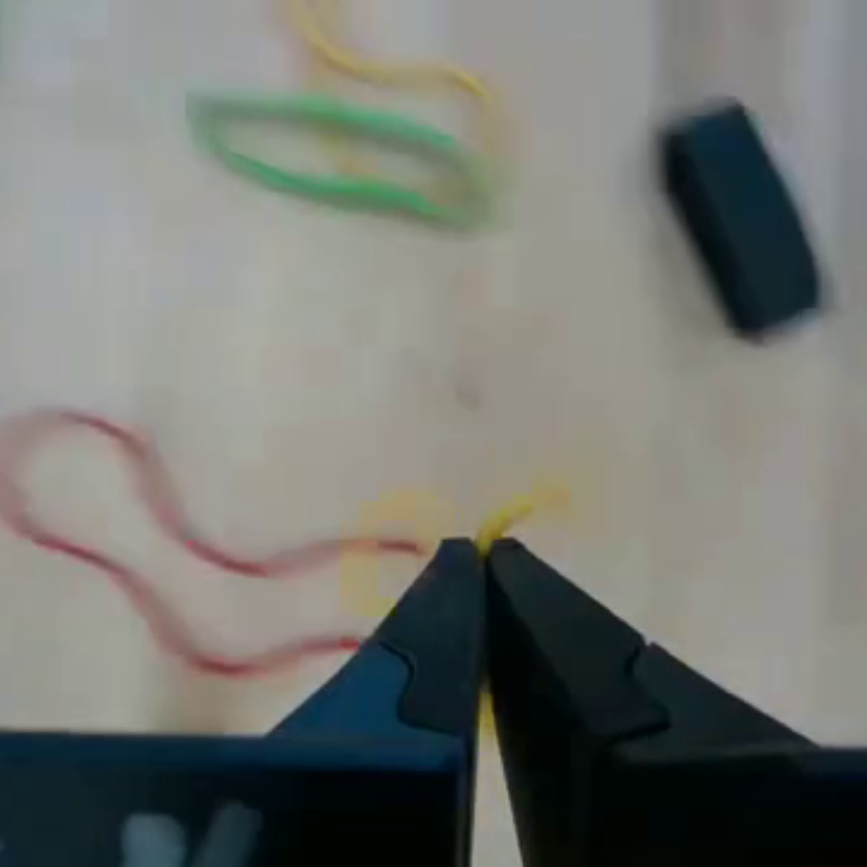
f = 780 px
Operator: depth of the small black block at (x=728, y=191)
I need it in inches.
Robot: 7.5 inches.
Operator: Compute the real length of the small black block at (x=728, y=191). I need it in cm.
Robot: 5.5 centimeters.
